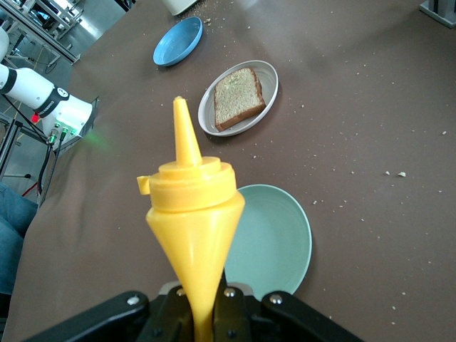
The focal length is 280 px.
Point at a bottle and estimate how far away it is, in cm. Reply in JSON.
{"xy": [194, 215], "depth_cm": 11.0}
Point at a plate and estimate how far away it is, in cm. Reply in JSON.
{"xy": [265, 70], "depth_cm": 59.3}
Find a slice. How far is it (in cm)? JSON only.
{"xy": [238, 96], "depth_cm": 59.0}
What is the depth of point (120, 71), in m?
1.085
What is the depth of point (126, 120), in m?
0.870
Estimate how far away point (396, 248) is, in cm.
33.7
